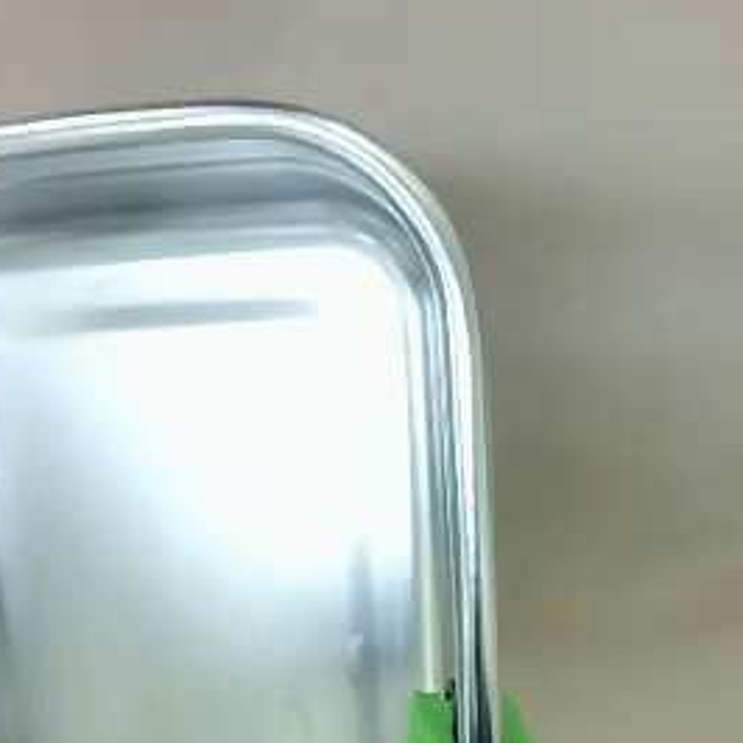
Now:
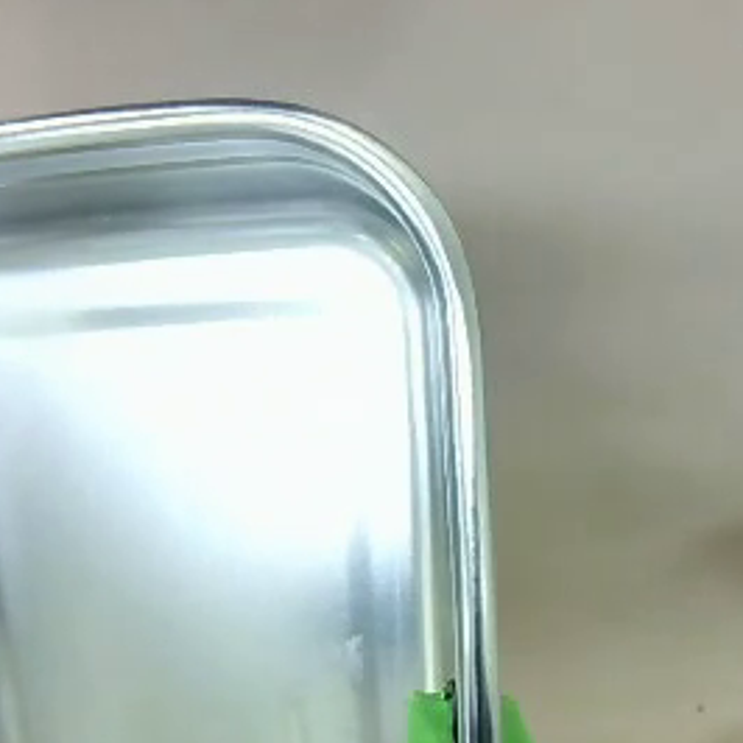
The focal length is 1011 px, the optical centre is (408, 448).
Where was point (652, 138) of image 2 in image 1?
[691, 115]
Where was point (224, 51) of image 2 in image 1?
[193, 3]
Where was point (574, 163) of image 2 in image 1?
[599, 142]
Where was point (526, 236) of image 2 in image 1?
[541, 226]
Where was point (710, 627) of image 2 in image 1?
[738, 679]
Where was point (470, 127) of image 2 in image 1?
[479, 96]
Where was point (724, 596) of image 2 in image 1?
out of view
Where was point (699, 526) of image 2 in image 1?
[730, 566]
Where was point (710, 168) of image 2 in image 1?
out of view
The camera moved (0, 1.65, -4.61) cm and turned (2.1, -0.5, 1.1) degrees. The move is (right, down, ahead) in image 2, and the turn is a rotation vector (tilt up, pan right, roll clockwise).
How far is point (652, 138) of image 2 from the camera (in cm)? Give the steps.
Match in image 1: (691, 115)
Lens distortion: too large to triangulate
Depth: about 31.1 cm
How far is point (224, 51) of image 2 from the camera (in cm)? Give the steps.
Match in image 1: (193, 3)
Lens distortion: too large to triangulate
Depth: about 31.9 cm
